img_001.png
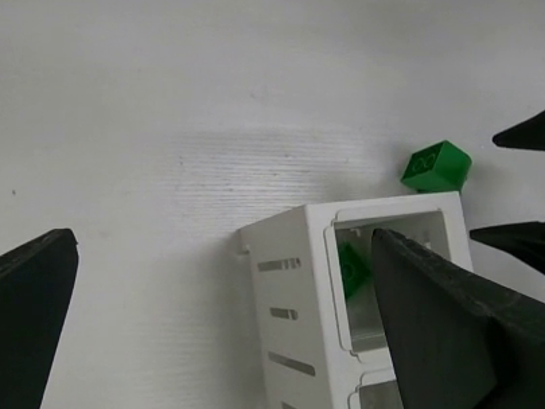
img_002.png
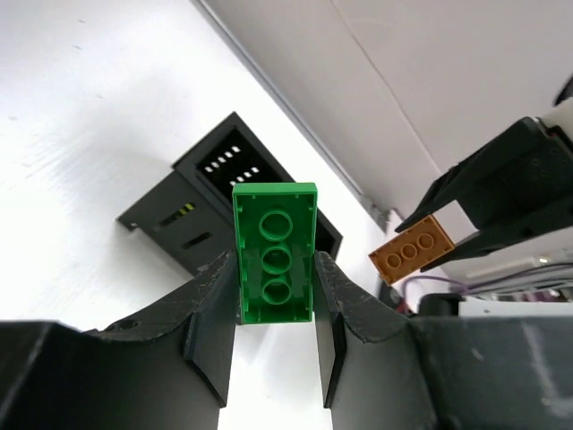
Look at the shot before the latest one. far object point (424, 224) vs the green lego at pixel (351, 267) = The green lego at pixel (351, 267)
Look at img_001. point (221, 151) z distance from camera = 425 mm
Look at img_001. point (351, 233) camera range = 422 mm
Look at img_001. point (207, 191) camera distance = 416 mm
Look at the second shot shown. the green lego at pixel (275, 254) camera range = 145 mm
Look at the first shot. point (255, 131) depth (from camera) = 438 mm
